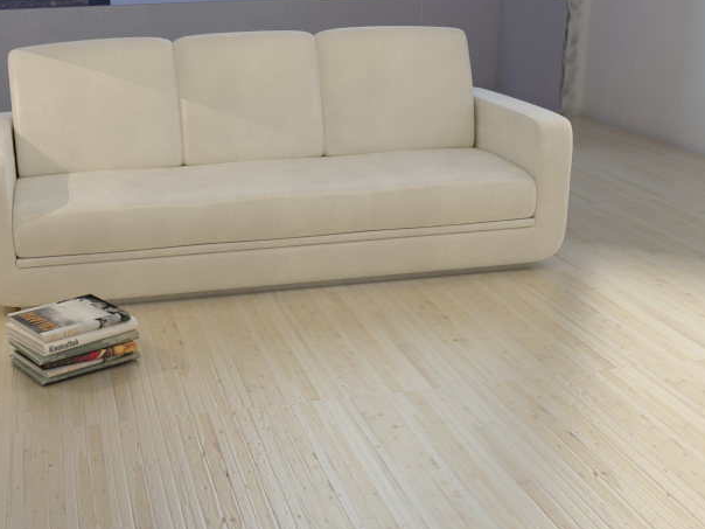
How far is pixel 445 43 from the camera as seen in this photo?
4361 millimetres

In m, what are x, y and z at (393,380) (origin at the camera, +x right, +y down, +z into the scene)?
(0.12, 0.34, 3.02)

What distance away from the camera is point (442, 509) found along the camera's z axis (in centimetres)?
233

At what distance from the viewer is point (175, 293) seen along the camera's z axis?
12.0 ft

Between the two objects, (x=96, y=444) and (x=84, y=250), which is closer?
(x=96, y=444)

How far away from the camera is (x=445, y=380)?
9.93ft

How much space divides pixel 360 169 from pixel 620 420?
156 centimetres

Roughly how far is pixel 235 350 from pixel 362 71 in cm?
151

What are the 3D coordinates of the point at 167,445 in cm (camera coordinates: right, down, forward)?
(-47, 46, 261)

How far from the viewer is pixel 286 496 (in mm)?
2373

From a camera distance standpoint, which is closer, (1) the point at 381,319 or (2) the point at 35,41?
(1) the point at 381,319

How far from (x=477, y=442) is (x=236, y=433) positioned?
622 millimetres

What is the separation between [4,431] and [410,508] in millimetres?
1114

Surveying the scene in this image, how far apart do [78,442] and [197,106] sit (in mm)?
1810

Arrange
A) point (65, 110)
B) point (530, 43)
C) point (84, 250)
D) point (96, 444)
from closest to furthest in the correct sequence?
point (96, 444) → point (84, 250) → point (65, 110) → point (530, 43)

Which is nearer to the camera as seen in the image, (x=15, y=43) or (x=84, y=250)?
(x=84, y=250)

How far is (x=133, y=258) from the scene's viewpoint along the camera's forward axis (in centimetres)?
358

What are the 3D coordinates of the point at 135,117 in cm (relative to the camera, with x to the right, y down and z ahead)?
(-84, -57, 399)

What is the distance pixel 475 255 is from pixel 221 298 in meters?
0.97

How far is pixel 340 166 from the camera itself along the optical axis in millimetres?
4029

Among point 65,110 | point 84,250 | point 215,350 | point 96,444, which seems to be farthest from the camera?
point 65,110

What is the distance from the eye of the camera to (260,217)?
3642 mm

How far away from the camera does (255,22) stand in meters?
6.60
